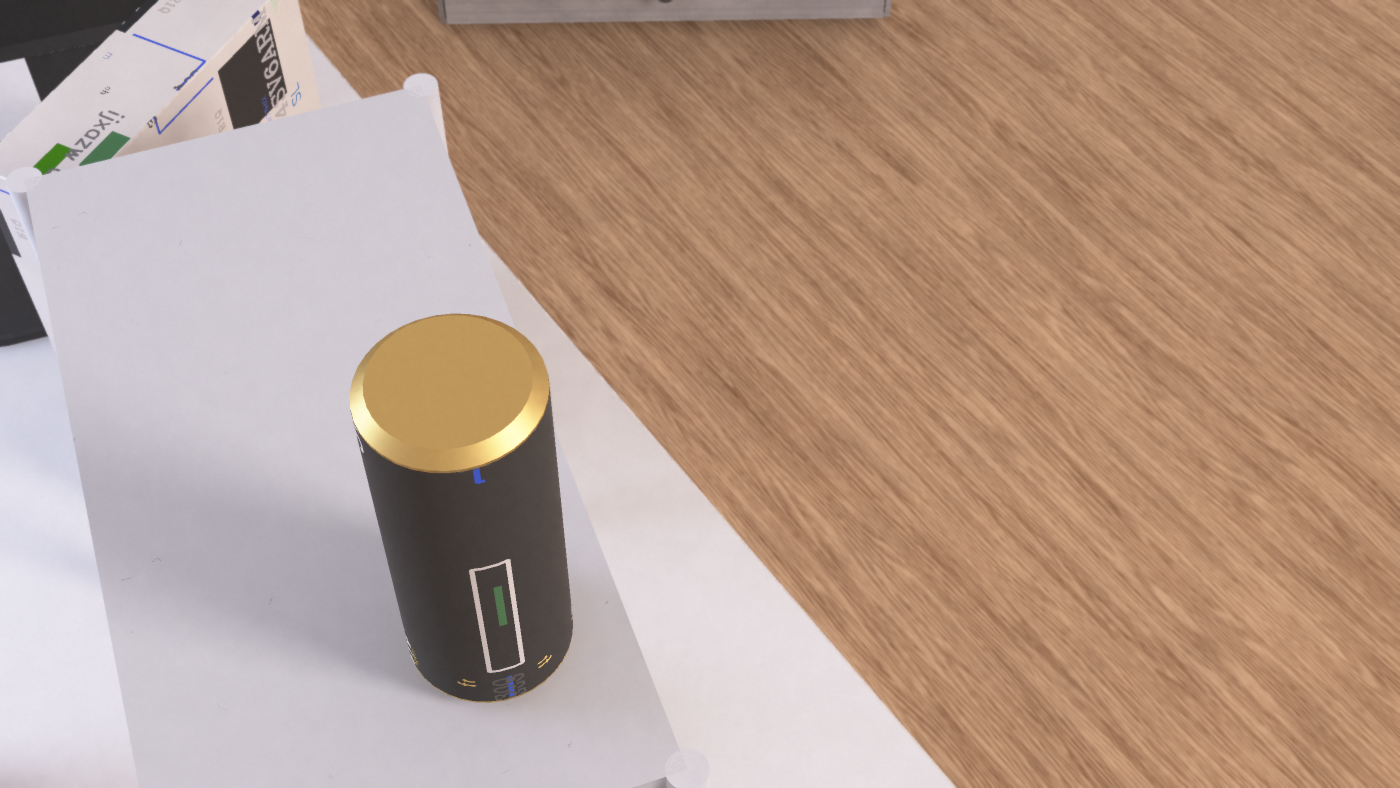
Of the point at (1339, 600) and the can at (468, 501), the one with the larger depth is the point at (1339, 600).
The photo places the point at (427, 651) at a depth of fifty-five centimetres.
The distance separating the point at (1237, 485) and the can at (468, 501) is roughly one hundred forty-three centimetres.
